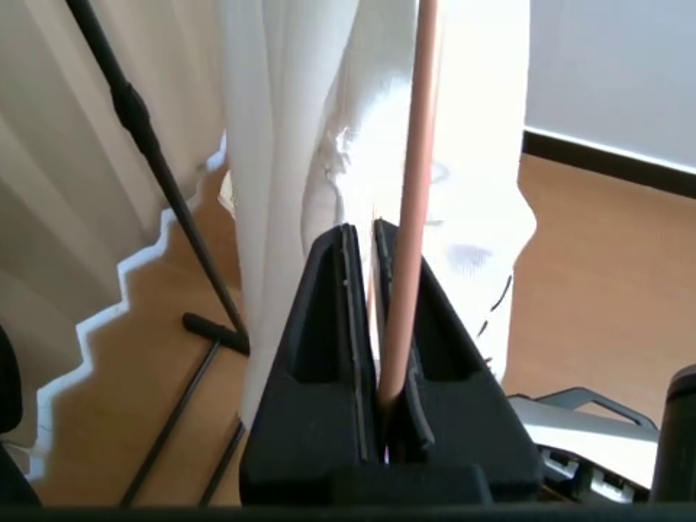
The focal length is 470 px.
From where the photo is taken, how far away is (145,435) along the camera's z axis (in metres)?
1.073

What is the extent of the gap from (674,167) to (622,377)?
0.623m

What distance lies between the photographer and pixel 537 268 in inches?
51.07

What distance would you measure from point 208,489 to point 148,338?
16.27 inches

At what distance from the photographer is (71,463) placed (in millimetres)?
1041

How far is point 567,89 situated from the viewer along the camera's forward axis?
4.171 ft

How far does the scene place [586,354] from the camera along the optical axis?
1172 millimetres

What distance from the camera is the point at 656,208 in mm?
1379

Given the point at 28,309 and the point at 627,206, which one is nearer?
the point at 28,309

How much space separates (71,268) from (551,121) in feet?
4.344

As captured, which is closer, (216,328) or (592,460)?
(592,460)

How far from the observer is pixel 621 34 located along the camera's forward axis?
1.110 metres

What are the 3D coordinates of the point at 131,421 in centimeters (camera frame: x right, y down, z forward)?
(-51.8, 38.3, 109.0)

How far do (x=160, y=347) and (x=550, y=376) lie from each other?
974 mm

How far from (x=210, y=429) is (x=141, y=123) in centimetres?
78.0

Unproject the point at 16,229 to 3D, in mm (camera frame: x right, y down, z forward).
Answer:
(-629, -59, 856)

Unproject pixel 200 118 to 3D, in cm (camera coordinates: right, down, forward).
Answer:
(-41.1, -39.9, 128.9)

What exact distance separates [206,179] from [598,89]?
111.0cm

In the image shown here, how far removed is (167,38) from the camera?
1.052 m

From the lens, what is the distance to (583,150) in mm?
1392
